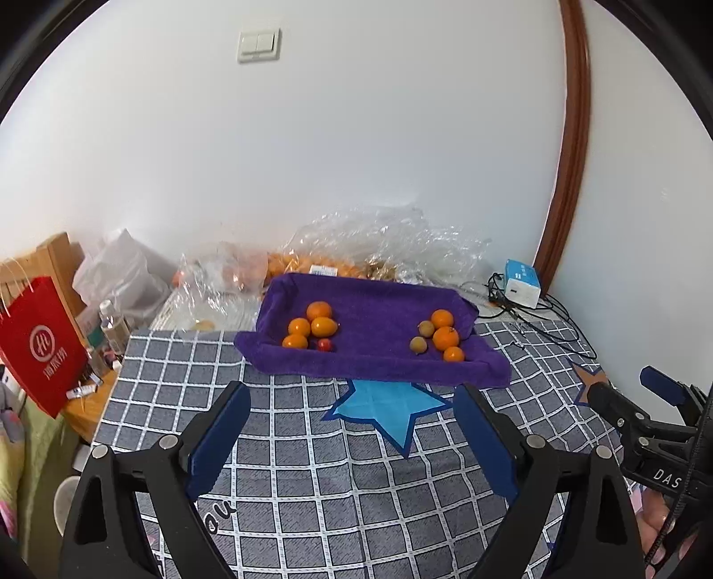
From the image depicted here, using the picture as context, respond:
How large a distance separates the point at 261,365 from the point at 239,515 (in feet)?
0.643

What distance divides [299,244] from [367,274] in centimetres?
15.4

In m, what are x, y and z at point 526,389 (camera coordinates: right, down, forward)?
(0.272, 0.125, 0.351)

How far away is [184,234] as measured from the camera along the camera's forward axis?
1.839 feet

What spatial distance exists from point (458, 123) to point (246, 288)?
570 millimetres

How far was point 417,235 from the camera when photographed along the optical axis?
22.59 inches

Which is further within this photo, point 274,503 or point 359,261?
point 359,261

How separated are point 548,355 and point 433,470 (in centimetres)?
34.2

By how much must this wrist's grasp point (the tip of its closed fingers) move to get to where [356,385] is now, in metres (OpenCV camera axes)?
(0.006, 0.067, 0.223)

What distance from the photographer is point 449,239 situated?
555 mm

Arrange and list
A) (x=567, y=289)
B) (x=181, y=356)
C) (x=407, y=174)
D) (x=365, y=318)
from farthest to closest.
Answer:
(x=567, y=289), (x=407, y=174), (x=365, y=318), (x=181, y=356)

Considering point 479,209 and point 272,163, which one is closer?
point 272,163

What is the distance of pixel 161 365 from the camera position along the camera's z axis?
0.327 metres

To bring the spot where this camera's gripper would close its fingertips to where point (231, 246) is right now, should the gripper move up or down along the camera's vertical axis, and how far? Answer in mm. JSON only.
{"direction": "up", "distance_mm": 159}

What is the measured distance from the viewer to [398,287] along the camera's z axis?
514 millimetres

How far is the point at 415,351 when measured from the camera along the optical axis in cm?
40.3

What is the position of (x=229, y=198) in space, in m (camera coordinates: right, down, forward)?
(-0.274, -0.247, 0.534)

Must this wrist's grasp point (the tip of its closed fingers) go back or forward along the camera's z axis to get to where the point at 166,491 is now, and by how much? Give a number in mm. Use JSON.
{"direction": "back", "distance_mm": 84}

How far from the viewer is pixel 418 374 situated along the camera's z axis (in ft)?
1.173

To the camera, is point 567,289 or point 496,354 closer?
point 496,354

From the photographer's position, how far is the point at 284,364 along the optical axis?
0.349 meters

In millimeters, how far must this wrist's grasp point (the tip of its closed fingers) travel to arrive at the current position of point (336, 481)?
180

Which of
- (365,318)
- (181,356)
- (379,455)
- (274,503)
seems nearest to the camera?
(274,503)

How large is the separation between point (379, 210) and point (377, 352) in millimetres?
331

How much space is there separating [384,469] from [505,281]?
547 mm

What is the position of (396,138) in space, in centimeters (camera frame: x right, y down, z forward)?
(9.5, -36.4, 49.8)

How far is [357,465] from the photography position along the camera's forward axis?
259 mm
